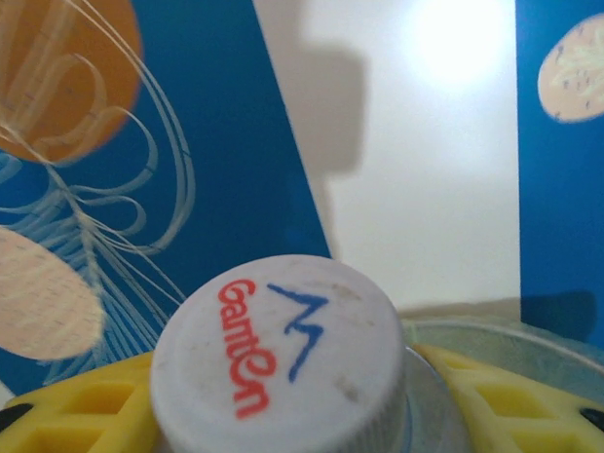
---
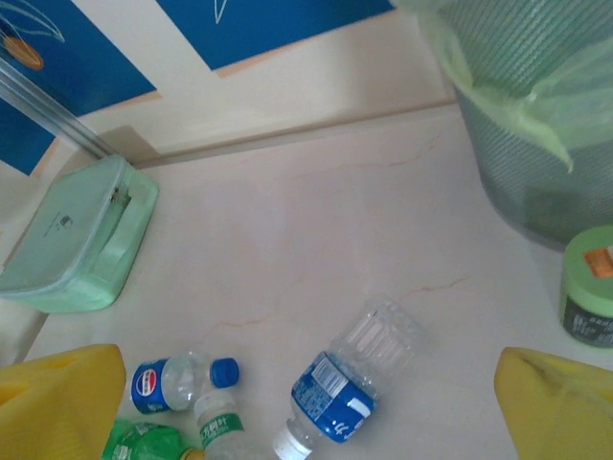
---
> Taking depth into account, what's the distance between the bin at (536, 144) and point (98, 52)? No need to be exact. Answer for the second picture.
622 mm
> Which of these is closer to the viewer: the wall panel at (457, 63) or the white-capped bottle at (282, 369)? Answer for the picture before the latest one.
the white-capped bottle
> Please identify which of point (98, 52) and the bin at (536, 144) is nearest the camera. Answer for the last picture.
the bin at (536, 144)
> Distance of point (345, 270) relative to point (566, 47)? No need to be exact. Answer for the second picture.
301 mm
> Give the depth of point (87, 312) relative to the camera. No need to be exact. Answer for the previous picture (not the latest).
345 mm
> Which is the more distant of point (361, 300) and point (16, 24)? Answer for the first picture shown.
point (16, 24)
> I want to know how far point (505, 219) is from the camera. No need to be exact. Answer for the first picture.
241 mm
